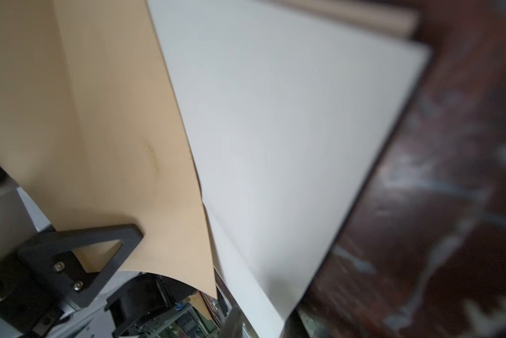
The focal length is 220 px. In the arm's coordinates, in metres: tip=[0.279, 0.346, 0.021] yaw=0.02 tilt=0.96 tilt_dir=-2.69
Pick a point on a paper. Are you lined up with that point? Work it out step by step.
Paper: pixel (78, 125)
Where the gripper would land if it went straight down: (280, 300)
Offset right in the image ~ -0.165 m
Offset up in the image ~ 0.024 m
Image right, in the arm's axes = (cos(yaw), sin(yaw)) = (cos(0.02), sin(0.02)) = (1.000, 0.020)
Image up, in the arm's axes = (-sin(yaw), cos(yaw)) = (-0.020, 1.000)
Move = offset right * image right + offset up * image up = -0.165 * (1.000, 0.020) + 0.024 * (-0.020, 1.000) = (-0.165, 0.021) m
New position = tip + move = (0.279, 0.346) + (-0.165, 0.021) = (0.114, 0.367) m
Length of the move = sqrt((-0.165)**2 + 0.021**2) = 0.166 m
Lined up (within 0.02 m)? 0.166 >= 0.02, so no
